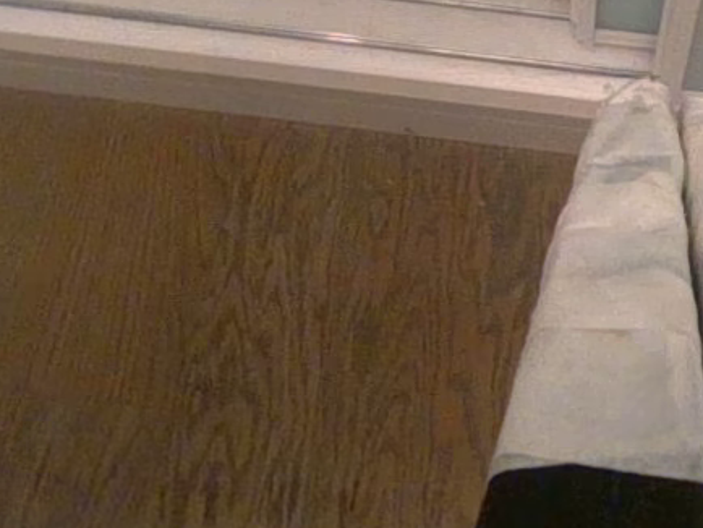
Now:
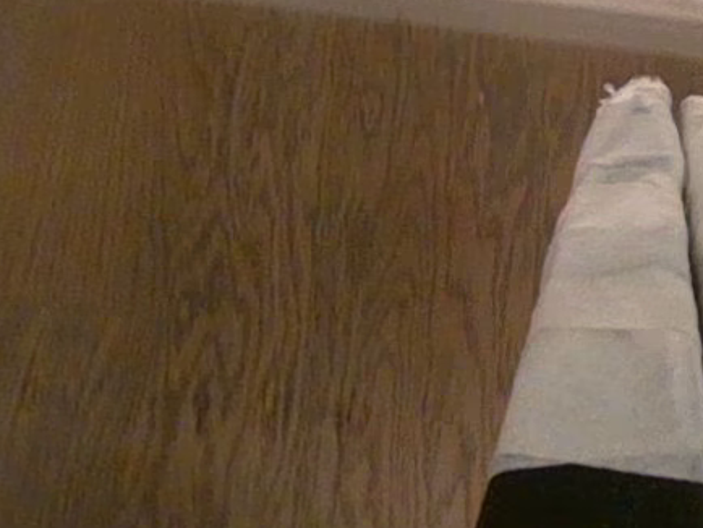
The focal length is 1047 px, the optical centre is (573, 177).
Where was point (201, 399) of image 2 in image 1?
[210, 488]
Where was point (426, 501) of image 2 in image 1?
out of view
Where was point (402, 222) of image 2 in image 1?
[406, 319]
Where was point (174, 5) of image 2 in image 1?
[197, 119]
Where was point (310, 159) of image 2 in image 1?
[320, 260]
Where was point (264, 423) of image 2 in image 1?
[270, 512]
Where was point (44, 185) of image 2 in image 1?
[68, 284]
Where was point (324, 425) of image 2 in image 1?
[328, 514]
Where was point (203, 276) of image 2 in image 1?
[216, 370]
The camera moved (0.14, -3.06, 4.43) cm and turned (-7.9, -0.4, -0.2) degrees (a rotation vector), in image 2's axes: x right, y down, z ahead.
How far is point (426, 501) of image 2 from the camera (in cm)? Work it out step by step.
In image 1: out of view, so can't triangulate
Depth ≈ 61.6 cm
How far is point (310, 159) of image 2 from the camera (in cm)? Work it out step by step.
In image 1: (320, 260)
Lens distortion: small
Without the rotation = (320, 260) rotated by (7.9, 0.4, 0.2) degrees = (328, 115)
Shift in y = 115 − 159 = -44 px
Pixels from centre = 115 − 177 = -62 px
Depth = (focal length × move down − pixels from centre × move ahead) ÷ shift = (1047 × (-3.06) − (-62) × 4.43) ÷ (-44) = (-3203.82 − (-274.66)) ÷ (-44) = -2929.16 ÷ (-44) = 66.6 cm
